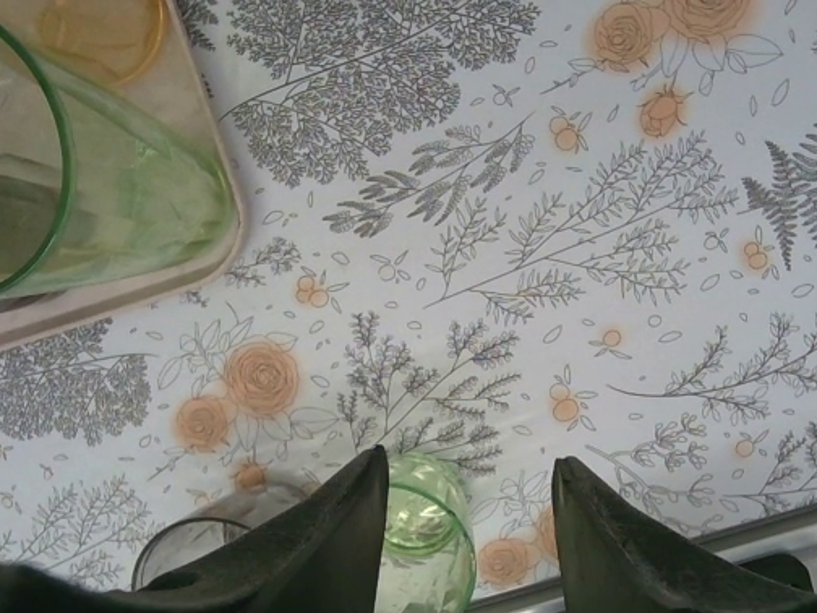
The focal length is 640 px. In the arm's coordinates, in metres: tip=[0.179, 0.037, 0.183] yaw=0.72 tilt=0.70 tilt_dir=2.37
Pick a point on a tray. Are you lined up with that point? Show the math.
Tray: pixel (169, 93)
Spot straight below the gripper: (498, 366)
Offset right in the picture ≈ -0.157 m
Offset up in the picture ≈ 0.130 m
Picture right, in the arm's axes = (cos(yaw), sin(yaw)) = (cos(0.72), sin(0.72)) = (0.752, 0.659)
Picture up, in the arm's axes = (-sin(yaw), cos(yaw)) = (-0.659, 0.752)
Move = offset right × picture right + offset up × picture up = -0.157 × (0.752, 0.659) + 0.130 × (-0.659, 0.752) = (-0.204, -0.006) m
Target = tip + move = (0.179, 0.037) + (-0.204, -0.006) = (-0.025, 0.031) m
Distance to move = √((-0.204)² + (-0.006)²) = 0.204 m
Lined up (within 0.02 m)? 0.204 ≥ 0.02, so no
